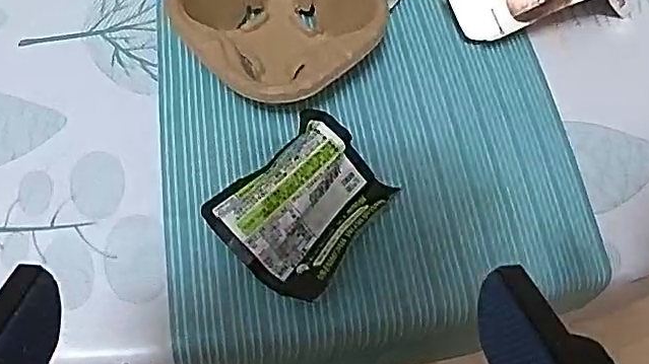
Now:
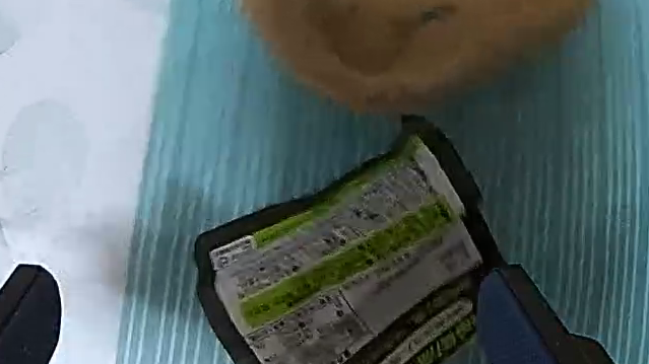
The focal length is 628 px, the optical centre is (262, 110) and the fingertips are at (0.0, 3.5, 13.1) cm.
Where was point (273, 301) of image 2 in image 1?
[256, 216]
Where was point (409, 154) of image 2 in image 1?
[310, 127]
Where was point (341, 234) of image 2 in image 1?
[284, 170]
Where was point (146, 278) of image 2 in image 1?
[177, 234]
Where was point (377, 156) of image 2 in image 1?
[294, 136]
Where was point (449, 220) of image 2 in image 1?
[338, 153]
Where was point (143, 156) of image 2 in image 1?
[160, 169]
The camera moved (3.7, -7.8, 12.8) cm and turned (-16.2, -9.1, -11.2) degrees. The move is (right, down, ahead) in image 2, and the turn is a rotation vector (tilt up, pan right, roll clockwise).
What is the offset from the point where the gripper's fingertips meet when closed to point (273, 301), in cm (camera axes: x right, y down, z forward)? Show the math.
In image 1: (256, 216)
Lens distortion: small
With the camera's turn undone = (256, 216) rotated by (16.2, 9.1, 11.2) degrees = (353, 45)
Parallax in y = 45 - 301 = -256 px
Pixels from centre = 45 - 110 = -65 px
Depth = (focal length · move down - pixels from centre · move ahead) / parallax = (628 · (-7.8) - (-65) · 12.8) / (-256) = (-4898.4 - (-832)) / (-256) = -4066.4 / (-256) = 15.9 cm
Right of the camera ≈ 0.3 cm
Down from the camera ≈ 5.0 cm
From the fingertips = (right, down, depth) - fingertips = (0.3, 5.0, 15.9) - (0.0, 3.5, 13.1) = (0.3, 1.5, 2.8) cm
Between the fingers? no
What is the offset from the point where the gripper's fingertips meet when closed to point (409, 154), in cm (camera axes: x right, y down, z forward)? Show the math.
In image 1: (310, 127)
Lens distortion: small
With the camera's turn undone = (310, 127) rotated by (16.2, 9.1, 11.2) degrees = (429, -35)
Parallax in y = -35 - 154 = -189 px
Pixels from centre = -35 - 110 = -145 px
Depth = (focal length · move down - pixels from centre · move ahead) / parallax = (628 · (-7.8) - (-145) · 12.8) / (-189) = (-4898.4 - (-1856)) / (-189) = -3042.4 / (-189) = 16.1 cm
Right of the camera = (x - centre x) · depth / focal length = (409 - 262) · 16.1 / 628 = 3.8 cm
Down from the camera = (y - centre y) · depth / focal length = (154 - 110) · 16.1 / 628 = 1.1 cm
From the fingertips = (right, down, depth) - fingertips = (3.8, 1.1, 16.1) - (0.0, 3.5, 13.1) = (3.8, -2.4, 3.0) cm
Between the fingers? no
